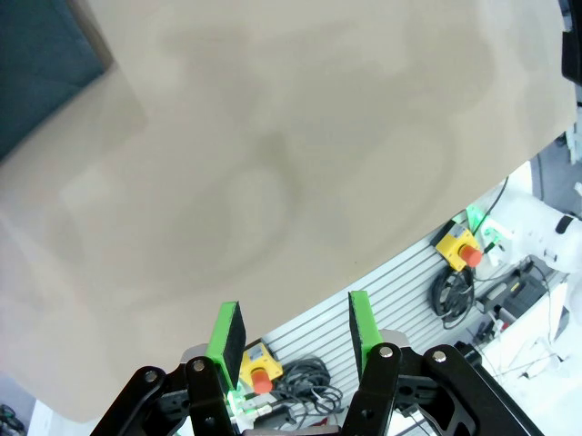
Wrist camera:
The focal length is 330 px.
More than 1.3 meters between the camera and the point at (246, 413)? Nope.
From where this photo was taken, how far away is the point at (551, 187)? Approx. 1.89 meters.
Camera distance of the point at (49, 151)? Approx. 0.28 meters.
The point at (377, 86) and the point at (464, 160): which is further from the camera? The point at (464, 160).
